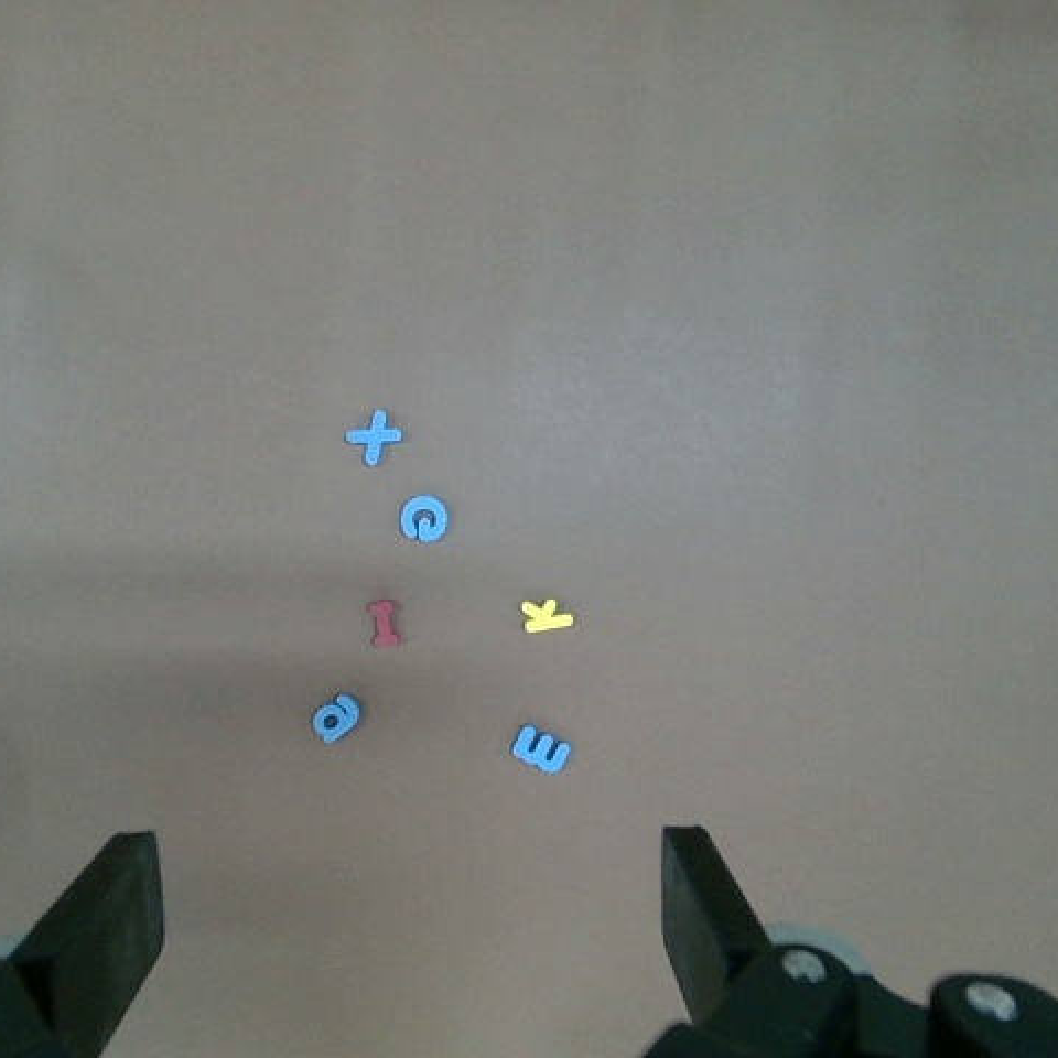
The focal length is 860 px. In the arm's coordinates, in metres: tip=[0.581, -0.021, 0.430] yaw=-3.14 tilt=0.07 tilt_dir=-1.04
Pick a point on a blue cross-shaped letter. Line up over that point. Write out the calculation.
Blue cross-shaped letter: pixel (373, 435)
Going straight down, the gripper lands at: (471, 585)
Error right in the image ≈ -0.066 m
Error up in the image ≈ 0.104 m
Image right, in the arm's axes = (cos(yaw), sin(yaw)) = (cos(-3.14), sin(-3.14)) = (-1.000, -0.002)
Image up, in the arm's axes = (-sin(yaw), cos(yaw)) = (0.002, -1.000)
Move = error right × image right + error up × image up = -0.066 × (-1.000, -0.002) + 0.104 × (0.002, -1.000) = (0.066, -0.104) m
Goal = tip + move = (0.581, -0.021) + (0.066, -0.104) = (0.647, -0.125) m
Length of the move = √(0.066² + (-0.104)²) = 0.123 m
Lined up before the move (within 0.02 m)? 0.123 ≥ 0.02, so no
